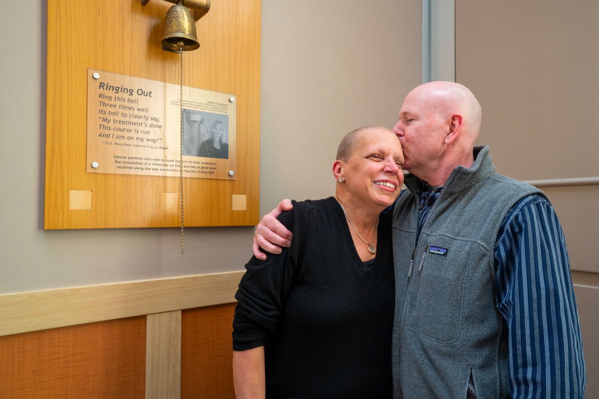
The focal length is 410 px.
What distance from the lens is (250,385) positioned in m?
1.25

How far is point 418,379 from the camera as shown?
3.96 ft

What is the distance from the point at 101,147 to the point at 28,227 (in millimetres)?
336

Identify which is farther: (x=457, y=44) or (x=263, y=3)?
(x=457, y=44)

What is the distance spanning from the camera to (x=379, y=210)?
141 centimetres

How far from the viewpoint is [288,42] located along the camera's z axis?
1.92 metres

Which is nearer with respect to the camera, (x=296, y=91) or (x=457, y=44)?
(x=296, y=91)

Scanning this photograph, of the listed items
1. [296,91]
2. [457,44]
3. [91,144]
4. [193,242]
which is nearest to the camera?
[91,144]

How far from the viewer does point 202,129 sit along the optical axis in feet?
5.33

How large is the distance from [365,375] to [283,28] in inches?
58.9

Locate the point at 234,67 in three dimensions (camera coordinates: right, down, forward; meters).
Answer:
(-0.27, -0.54, 1.71)

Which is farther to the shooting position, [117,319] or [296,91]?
[296,91]

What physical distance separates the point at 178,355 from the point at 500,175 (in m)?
1.30

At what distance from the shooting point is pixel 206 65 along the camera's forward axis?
1.64 m

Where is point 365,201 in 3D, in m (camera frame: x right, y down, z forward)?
(0.22, 0.01, 1.39)

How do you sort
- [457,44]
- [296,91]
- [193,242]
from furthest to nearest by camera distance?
[457,44] > [296,91] > [193,242]

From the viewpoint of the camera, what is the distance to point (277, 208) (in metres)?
1.39

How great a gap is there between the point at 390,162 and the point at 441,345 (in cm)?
57

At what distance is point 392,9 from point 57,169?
1.95m

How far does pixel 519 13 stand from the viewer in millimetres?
2154

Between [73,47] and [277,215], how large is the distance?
0.87 metres

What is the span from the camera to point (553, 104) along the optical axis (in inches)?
78.9

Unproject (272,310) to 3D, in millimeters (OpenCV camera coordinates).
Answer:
(-81, 340, 1264)
